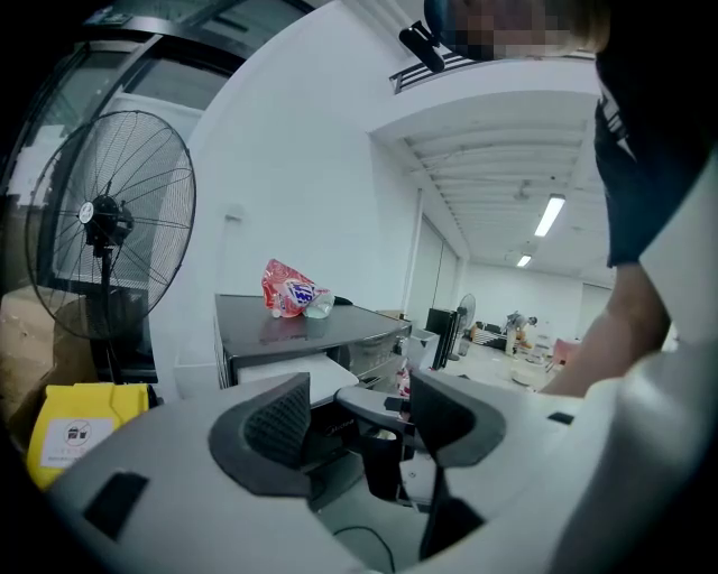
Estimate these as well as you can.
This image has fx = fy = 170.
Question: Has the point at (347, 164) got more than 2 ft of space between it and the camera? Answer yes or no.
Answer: Yes.

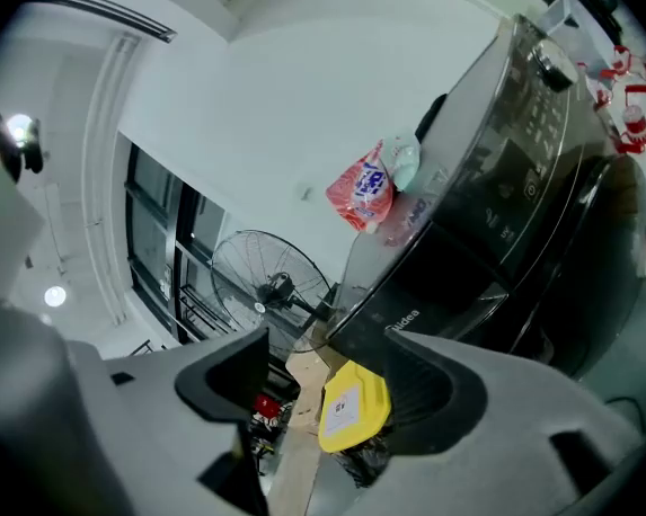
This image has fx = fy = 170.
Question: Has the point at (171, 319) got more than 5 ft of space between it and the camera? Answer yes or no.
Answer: Yes.

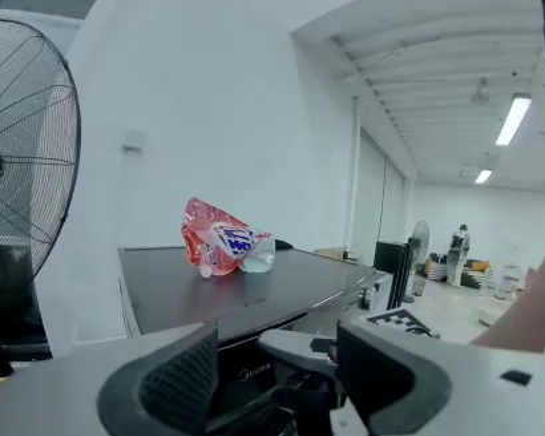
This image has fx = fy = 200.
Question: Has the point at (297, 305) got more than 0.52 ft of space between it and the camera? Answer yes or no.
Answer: Yes.

